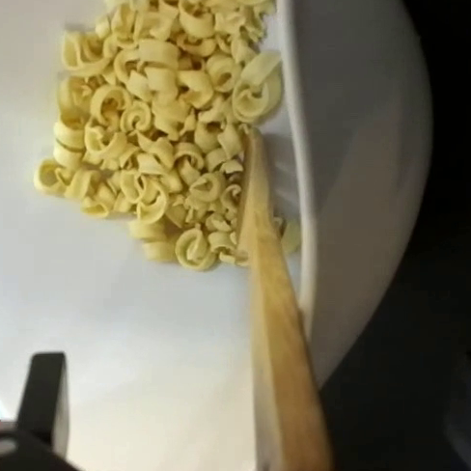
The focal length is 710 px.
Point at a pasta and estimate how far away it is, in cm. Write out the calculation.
Position in the image: (171, 83)
Endpoints: (60, 83), (257, 123)
Size in pixels = √((257 − 60)² + (123 − 83)²) = 201 px
Physical size ≈ 10.9 cm
Depth = focal length × physical size / size in pixels = 710 × 10.9 / 201 = 38.5 cm
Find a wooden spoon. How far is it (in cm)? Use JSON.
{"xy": [291, 432], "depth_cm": 11.5}
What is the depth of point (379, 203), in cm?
20.5
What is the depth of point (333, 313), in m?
0.189
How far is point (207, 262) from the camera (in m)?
0.397
